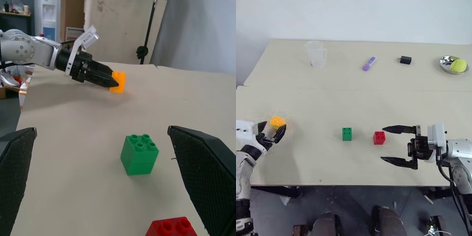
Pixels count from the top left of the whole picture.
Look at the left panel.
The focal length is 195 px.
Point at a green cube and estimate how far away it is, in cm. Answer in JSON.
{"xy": [139, 154], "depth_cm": 22.2}
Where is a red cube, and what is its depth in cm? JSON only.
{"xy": [171, 227], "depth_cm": 13.8}
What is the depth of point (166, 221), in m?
0.141
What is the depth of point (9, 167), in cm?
7.0
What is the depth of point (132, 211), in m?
0.199
